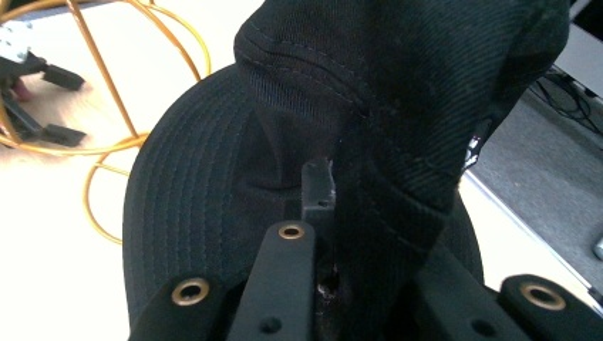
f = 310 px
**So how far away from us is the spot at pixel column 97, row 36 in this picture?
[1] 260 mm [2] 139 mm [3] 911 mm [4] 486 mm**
[4]

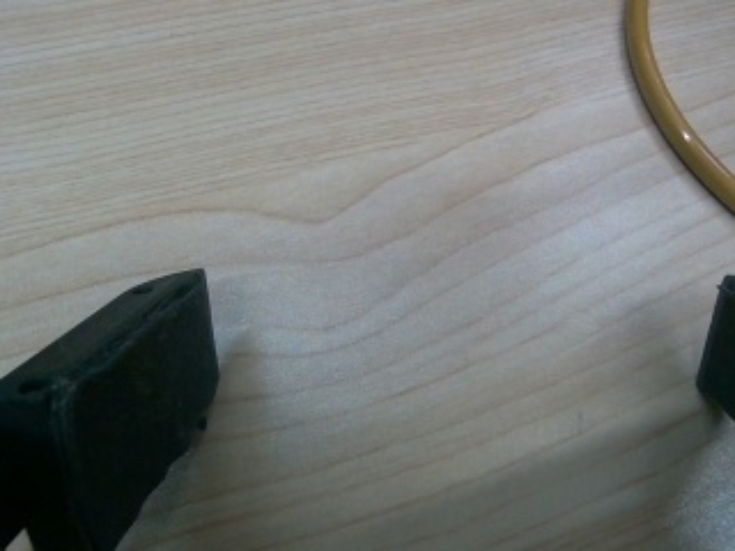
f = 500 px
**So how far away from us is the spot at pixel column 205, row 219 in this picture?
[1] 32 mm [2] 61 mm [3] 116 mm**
[3]

